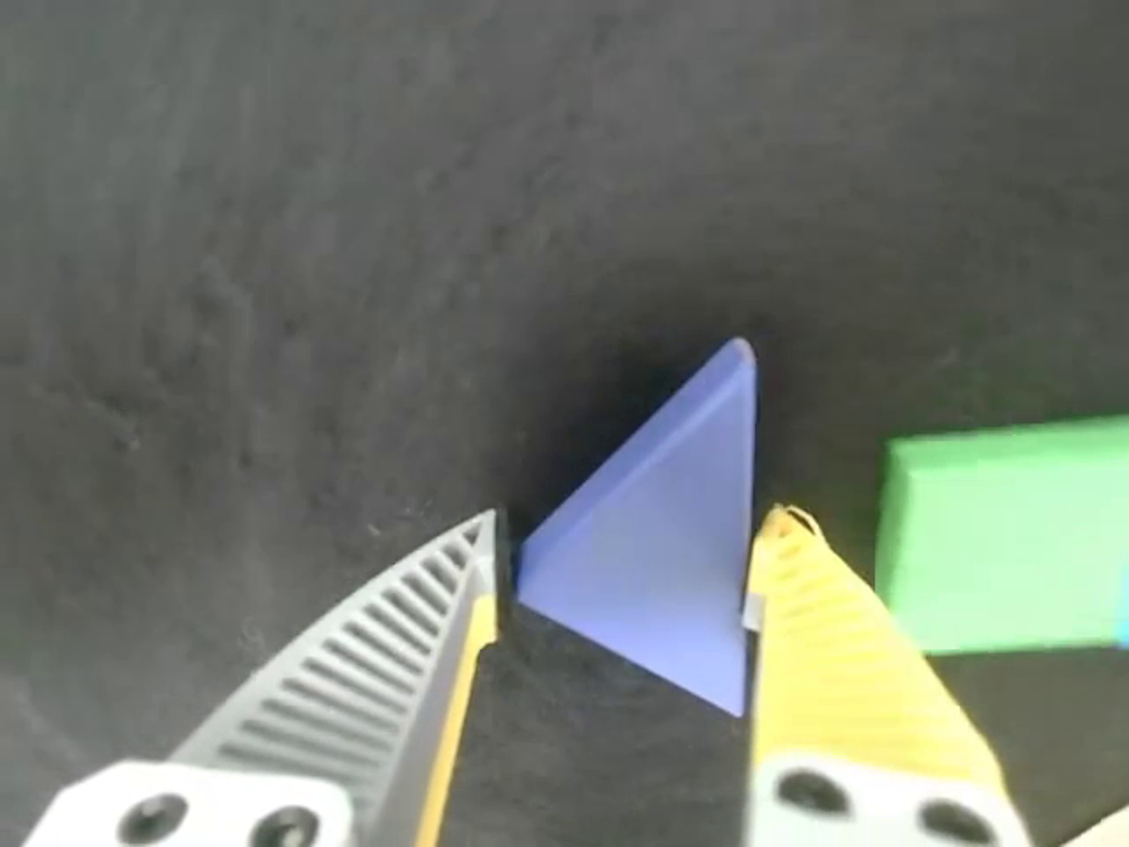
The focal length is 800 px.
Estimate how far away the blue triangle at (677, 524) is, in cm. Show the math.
True size ≈ 2.9 cm
Endpoints: (546, 521), (750, 527)
Apparent size = √((750 - 546)² + (527 - 521)²) = 204 px
Depth = focal length × true size / apparent size = 800 × 2.9 / 204 = 11.4 cm
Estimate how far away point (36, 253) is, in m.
0.094
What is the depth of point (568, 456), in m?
0.109
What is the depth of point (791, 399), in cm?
10.4
